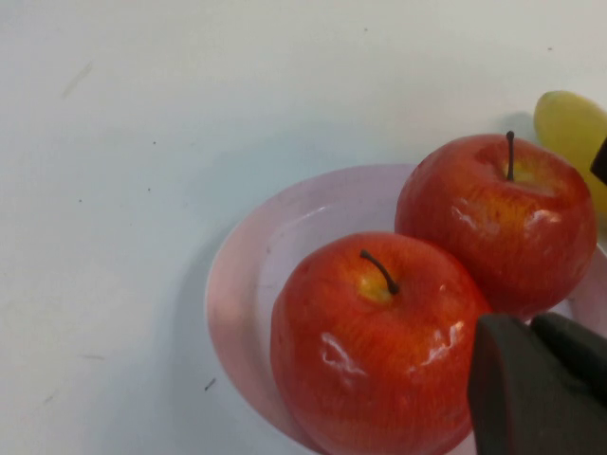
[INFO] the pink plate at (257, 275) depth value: 28.6 centimetres.
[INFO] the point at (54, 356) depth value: 26.4 centimetres.
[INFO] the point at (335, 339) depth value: 17.5 centimetres.
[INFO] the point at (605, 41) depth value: 46.4 centimetres.
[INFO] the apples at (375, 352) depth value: 17.0 centimetres.
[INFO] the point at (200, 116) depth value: 41.3 centimetres.
